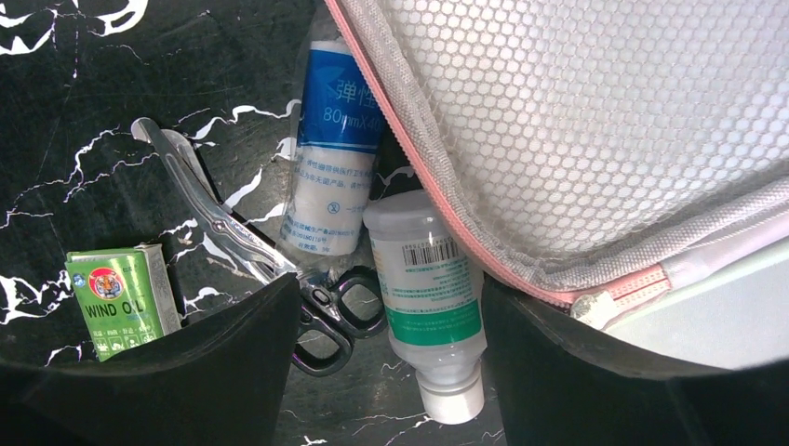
Would the small green box at (121, 297) have to move rightward in the picture to reach its centre?
[A] no [B] yes
[B]

To drag the small green box at (121, 297) toward the centre of the photo, which way should it be pulled, left or right?
[A] left [B] right
[B]

